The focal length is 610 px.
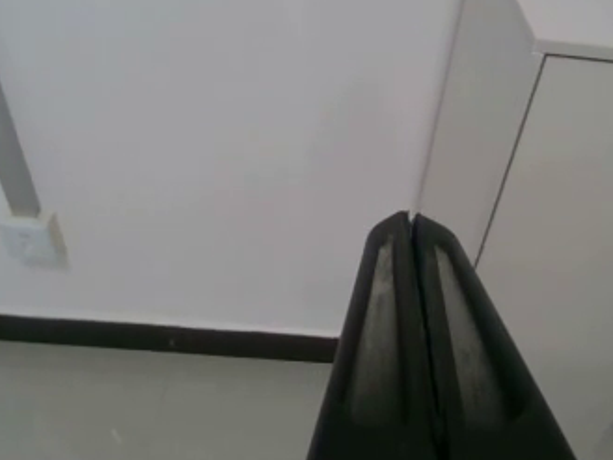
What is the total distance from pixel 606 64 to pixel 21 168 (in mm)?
534

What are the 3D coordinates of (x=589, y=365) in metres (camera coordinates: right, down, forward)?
(0.226, 0.108, 0.467)

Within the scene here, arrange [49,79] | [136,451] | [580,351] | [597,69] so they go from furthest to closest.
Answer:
[136,451]
[49,79]
[580,351]
[597,69]

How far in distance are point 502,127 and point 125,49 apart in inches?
13.27

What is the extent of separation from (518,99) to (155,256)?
1.563ft

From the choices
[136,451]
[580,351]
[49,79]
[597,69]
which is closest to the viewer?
[597,69]

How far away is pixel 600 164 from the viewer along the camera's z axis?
13.07 inches

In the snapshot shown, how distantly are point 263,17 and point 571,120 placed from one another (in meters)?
0.284

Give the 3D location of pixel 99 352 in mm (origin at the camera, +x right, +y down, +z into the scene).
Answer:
(-260, 157, 795)

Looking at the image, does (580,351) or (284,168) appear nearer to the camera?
(580,351)

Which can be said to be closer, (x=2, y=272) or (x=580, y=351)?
(x=580, y=351)

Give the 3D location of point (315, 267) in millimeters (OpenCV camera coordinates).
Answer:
(11, 42, 687)

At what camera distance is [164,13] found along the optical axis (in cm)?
51.5

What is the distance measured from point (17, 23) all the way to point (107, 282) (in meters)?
0.301

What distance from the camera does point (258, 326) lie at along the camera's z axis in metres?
0.759

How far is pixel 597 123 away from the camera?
1.032 feet

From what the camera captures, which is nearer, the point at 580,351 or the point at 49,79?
the point at 580,351

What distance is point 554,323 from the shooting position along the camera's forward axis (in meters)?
0.428

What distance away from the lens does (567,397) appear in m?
0.497

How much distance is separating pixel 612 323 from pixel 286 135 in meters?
0.324

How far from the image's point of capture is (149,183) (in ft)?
2.057

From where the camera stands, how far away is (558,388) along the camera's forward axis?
488mm

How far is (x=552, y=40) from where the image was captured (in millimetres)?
289
